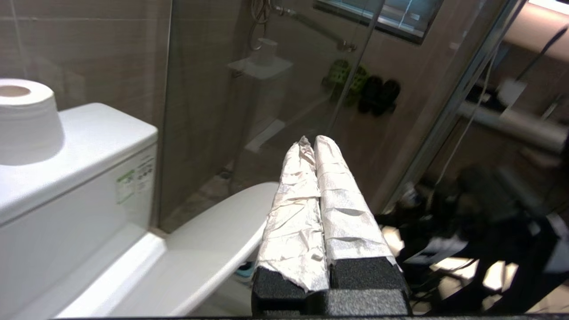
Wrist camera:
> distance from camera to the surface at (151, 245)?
The camera sees the surface at (151, 245) at a depth of 26.8 inches.
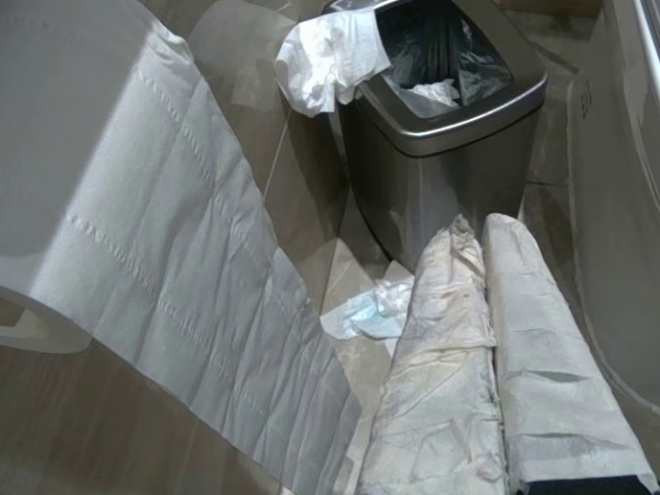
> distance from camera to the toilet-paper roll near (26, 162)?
The camera sees the toilet-paper roll near (26, 162) at a depth of 6.7 inches.
